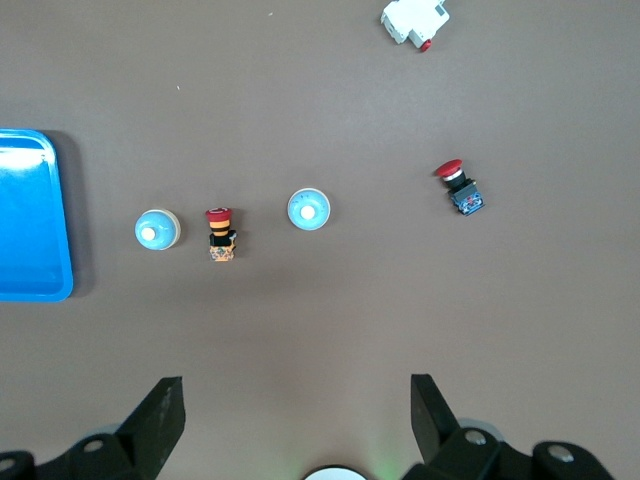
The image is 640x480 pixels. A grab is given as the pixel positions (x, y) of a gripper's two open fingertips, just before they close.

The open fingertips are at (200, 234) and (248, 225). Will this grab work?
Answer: Yes

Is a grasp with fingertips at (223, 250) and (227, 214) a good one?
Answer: No

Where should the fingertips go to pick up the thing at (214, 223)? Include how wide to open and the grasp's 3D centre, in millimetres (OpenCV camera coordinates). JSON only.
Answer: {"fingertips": [[206, 233], [243, 232]], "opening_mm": 57, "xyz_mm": [-150, -13, 596]}

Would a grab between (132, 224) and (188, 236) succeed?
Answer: Yes

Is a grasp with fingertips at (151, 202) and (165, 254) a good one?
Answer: Yes

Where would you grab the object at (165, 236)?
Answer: [[148, 204], [173, 251]]

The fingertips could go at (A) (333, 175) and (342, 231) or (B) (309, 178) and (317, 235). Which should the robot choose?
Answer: B

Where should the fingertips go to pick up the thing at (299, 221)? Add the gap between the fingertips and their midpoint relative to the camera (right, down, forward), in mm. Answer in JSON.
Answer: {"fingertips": [[284, 197], [333, 218]], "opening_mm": 81, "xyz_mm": [-20, -50, 583]}

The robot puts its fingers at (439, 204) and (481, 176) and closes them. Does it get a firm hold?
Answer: Yes

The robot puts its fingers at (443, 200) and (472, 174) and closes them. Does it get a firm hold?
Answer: Yes

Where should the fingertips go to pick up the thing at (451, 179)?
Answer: [[440, 198], [475, 175]]

